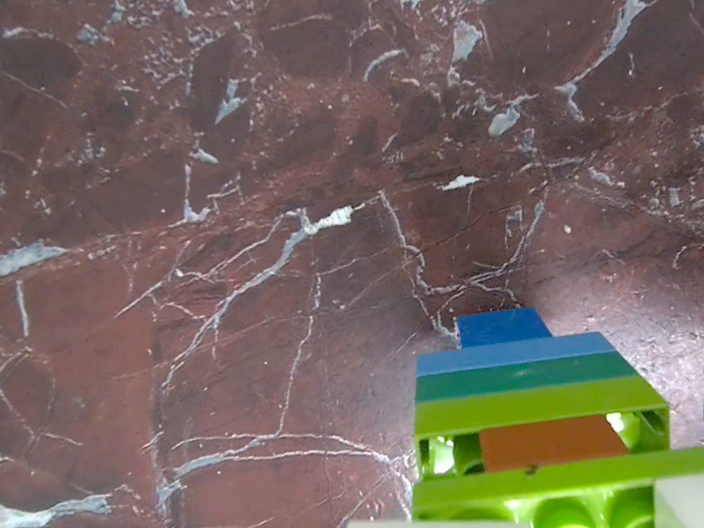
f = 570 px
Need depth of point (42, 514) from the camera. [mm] 271 mm
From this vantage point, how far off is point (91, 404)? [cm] 26.0 cm
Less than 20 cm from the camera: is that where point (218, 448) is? Nope
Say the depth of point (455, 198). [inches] 8.9 in
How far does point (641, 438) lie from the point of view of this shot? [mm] 132 mm
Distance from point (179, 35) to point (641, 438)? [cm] 20.7 cm
